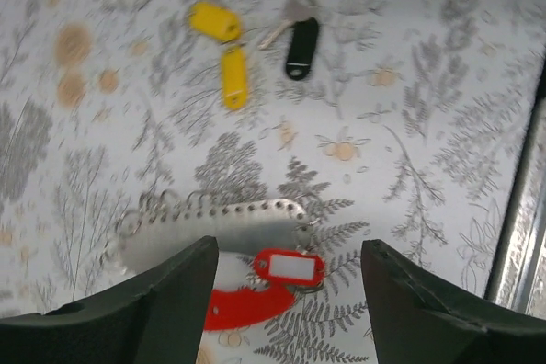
Identify which of the yellow key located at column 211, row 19 and the dark tag located at column 305, row 31 is farther from the gripper's fingertips.
The yellow key
For moving the yellow key to the red tag located at column 278, row 266, state the direction in the image: up or down.
Down
